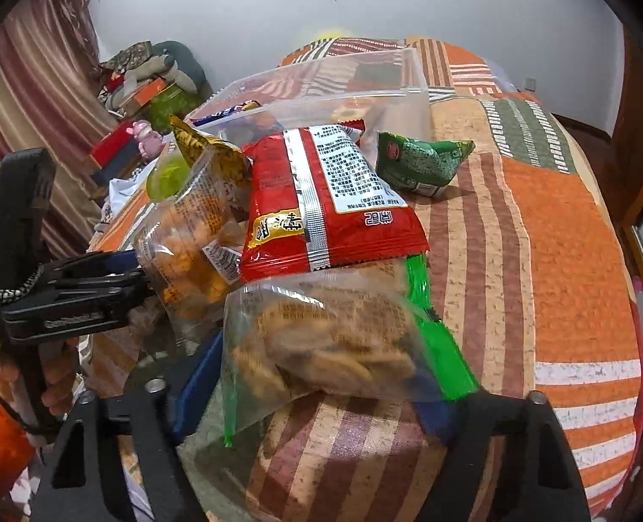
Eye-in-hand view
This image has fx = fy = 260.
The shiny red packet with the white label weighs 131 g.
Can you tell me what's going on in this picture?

A gripper with black jaws is positioned around a pile of packaged snacks and a clear plastic bin on a colourful patchwork bedspread.

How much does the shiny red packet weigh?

131 g

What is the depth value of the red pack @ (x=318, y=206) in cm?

It's about 10.7 centimetres away.

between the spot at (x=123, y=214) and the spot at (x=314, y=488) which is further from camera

Probably the spot at (x=123, y=214).

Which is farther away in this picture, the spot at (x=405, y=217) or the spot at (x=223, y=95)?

Farther: the spot at (x=223, y=95)

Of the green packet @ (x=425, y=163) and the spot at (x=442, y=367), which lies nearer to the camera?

I'd say the spot at (x=442, y=367).

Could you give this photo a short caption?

Snack packets on a striped bedspread

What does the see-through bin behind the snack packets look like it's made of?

It looks like it's made of clear plastic.

